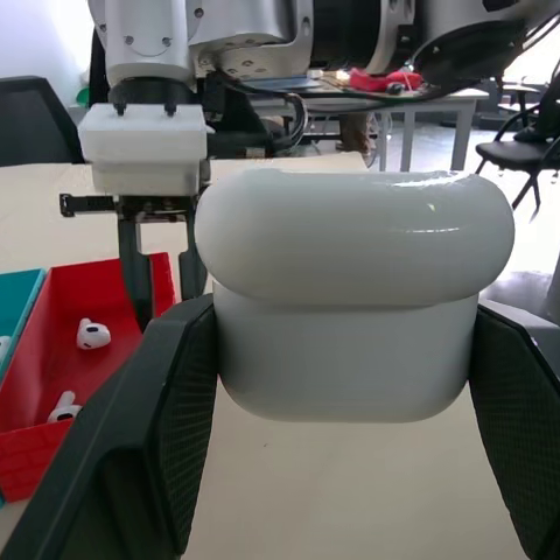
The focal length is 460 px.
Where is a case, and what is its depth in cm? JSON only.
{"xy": [351, 308], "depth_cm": 8.0}
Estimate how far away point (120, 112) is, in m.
0.203
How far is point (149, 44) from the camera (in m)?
0.208
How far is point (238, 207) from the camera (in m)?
0.074
